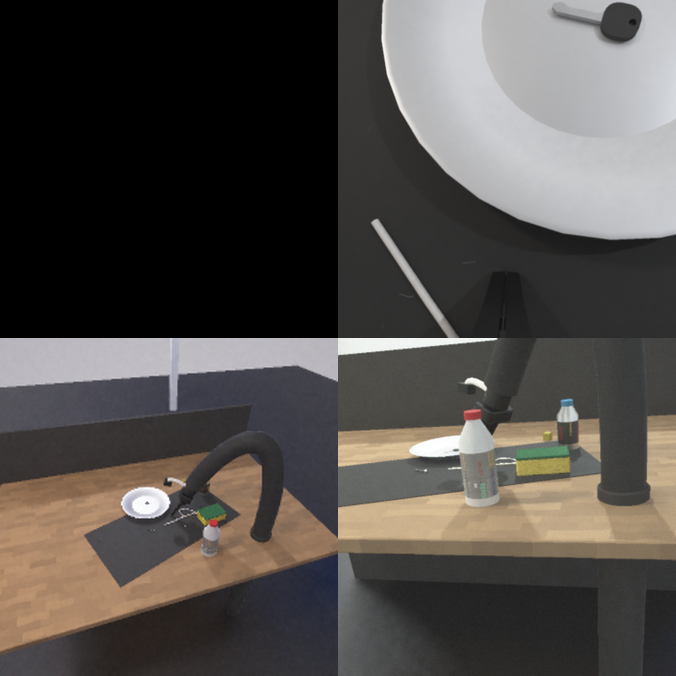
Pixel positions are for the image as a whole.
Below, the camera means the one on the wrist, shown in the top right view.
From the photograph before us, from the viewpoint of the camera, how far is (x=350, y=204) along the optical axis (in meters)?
0.171

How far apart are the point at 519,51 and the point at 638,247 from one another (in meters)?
0.118

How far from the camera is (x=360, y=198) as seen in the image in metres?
0.170

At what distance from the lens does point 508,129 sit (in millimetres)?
158

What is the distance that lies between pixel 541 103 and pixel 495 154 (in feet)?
0.126

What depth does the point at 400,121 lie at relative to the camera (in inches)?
6.90

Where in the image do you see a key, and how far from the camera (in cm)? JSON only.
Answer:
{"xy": [607, 19], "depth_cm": 16.2}

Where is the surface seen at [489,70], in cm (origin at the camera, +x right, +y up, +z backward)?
(-1.0, 5.4, -16.9)

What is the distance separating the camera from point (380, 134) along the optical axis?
17.5cm

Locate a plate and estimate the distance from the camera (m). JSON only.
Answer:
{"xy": [575, 110], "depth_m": 0.160}

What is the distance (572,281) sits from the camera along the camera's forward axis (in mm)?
150

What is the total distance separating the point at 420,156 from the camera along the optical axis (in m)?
0.170

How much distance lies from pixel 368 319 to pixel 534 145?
0.122m

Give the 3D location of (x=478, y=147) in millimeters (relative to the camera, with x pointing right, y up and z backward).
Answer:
(-14, 10, -151)

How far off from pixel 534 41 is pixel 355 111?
0.108 m

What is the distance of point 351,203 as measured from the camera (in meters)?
0.171
